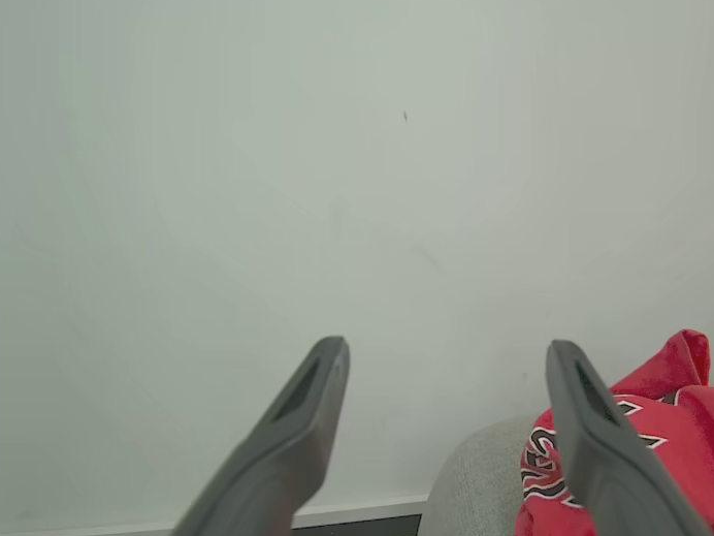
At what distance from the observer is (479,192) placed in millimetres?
598

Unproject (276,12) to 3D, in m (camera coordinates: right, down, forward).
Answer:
(-0.080, -0.258, 0.562)

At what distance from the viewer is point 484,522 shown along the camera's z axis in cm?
32.2

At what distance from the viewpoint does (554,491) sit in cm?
26.0

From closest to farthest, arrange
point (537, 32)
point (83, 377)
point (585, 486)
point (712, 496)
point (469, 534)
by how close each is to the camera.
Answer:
1. point (585, 486)
2. point (712, 496)
3. point (469, 534)
4. point (537, 32)
5. point (83, 377)

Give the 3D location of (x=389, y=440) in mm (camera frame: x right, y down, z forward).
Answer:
(41, 240, 688)

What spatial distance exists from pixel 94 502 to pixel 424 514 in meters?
0.52

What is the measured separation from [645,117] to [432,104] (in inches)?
9.98

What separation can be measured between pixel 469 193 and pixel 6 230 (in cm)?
51.7

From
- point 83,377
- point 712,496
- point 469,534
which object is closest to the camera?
point 712,496

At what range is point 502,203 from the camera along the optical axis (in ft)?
1.97

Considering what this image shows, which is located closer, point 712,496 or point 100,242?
point 712,496

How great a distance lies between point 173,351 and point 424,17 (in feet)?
1.59

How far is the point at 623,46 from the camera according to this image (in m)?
0.55

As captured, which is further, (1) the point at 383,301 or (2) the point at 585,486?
(1) the point at 383,301

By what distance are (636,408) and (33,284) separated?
652 millimetres

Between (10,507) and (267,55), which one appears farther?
(10,507)

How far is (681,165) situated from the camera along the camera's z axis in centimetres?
57.5

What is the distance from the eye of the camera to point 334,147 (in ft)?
1.94

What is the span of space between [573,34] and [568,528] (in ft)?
1.71

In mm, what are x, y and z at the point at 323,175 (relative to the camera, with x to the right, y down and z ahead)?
(-37, -104, 600)

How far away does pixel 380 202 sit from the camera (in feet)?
1.99

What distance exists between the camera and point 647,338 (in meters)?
0.64
